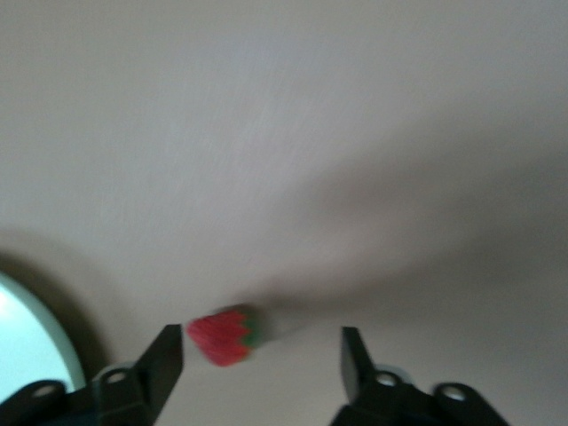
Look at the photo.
Question: Estimate the distance from the camera to the plate at (19,342). Use a full sentence.
Answer: The distance between the lens and the plate at (19,342) is 0.233 m.

Question: How far does the spot at pixel (453,332) lie from the point of view of this shot? Use a full sentence.
Answer: The spot at pixel (453,332) appears at a camera distance of 0.191 m.

Question: The spot at pixel (185,206) or the spot at pixel (412,69), farther from camera? Use a full sentence.
Answer: Comparing how far the spot at pixel (185,206) and the spot at pixel (412,69) are from the camera, the farther is the spot at pixel (185,206).

Question: How far into the scene is the small red strawberry at (222,336), counting from the camera? Use a full sentence.
Answer: The small red strawberry at (222,336) has a depth from the camera of 0.180 m.

Question: Tell me how far it is between the small red strawberry at (222,336) and the plate at (19,342). Use a full sentence.
Answer: The distance from the small red strawberry at (222,336) to the plate at (19,342) is 0.159 m.

